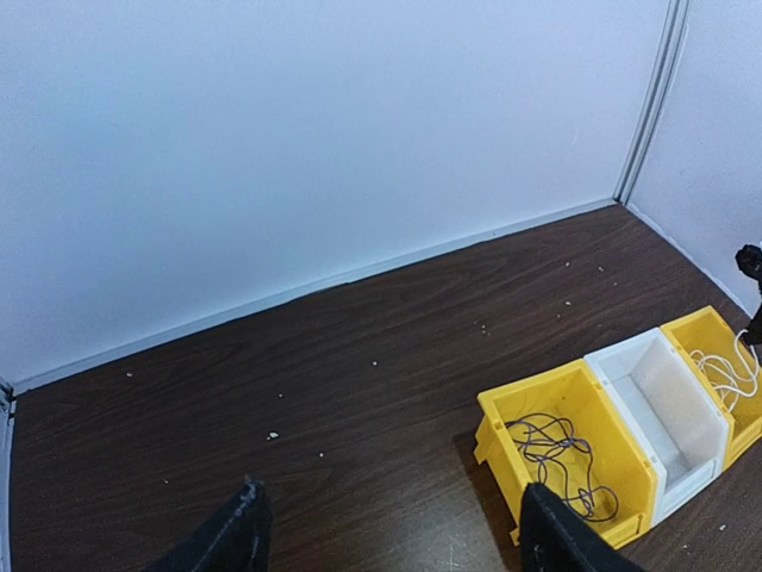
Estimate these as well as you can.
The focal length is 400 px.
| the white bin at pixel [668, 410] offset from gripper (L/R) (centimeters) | right: 31 |
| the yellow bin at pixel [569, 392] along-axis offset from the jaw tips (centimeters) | 24 |
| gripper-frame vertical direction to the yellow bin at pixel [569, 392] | down |
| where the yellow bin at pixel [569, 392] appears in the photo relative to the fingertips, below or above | above |
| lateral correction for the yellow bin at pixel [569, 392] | right |
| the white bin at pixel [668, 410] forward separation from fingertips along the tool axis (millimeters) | 225 |
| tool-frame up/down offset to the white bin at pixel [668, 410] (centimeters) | down: 18 |
